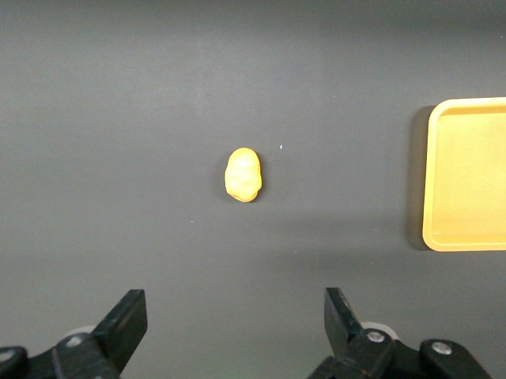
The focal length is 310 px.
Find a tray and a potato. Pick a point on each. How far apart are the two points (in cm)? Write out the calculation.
Tray: at (466, 185), depth: about 54.3 cm
Potato: at (242, 174), depth: about 51.3 cm
Gap in the image plane: about 40.0 cm
Depth gap = 54.3 - 51.3 = 3.0 cm
Distance = sqrt(gap in the image plane^2 + depth gap^2) = sqrt(40.0^2 + 3.0^2) = 40.1 cm
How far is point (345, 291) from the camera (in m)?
0.590
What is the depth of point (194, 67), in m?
0.535
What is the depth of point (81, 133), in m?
0.563
